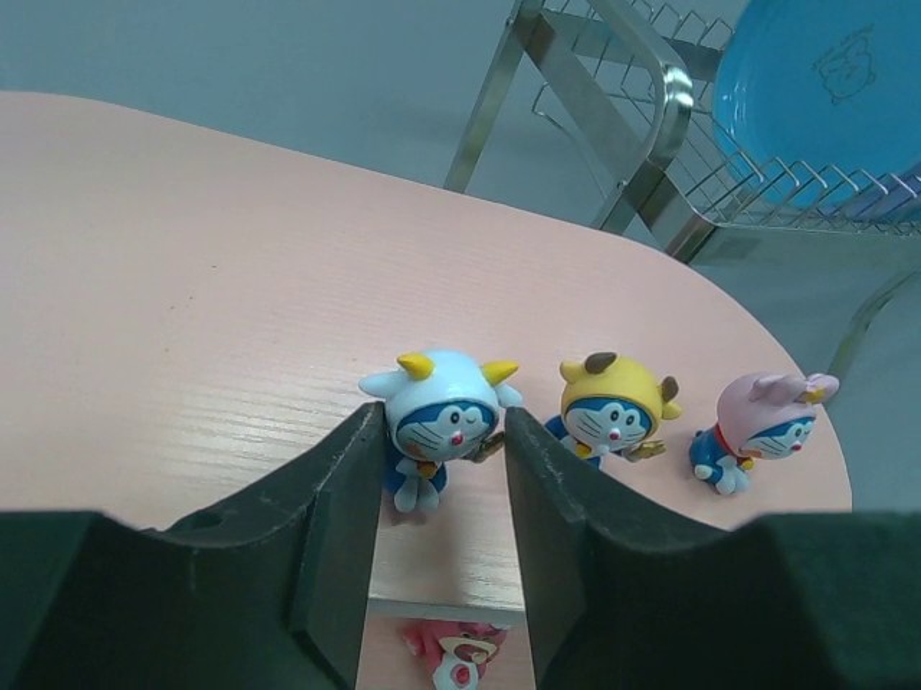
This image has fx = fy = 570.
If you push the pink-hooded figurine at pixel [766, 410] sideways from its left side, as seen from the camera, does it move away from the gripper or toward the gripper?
Away from the gripper.
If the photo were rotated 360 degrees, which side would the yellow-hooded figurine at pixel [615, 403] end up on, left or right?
Right.
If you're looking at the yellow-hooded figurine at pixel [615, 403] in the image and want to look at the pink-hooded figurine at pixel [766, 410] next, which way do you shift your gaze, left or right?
Right.
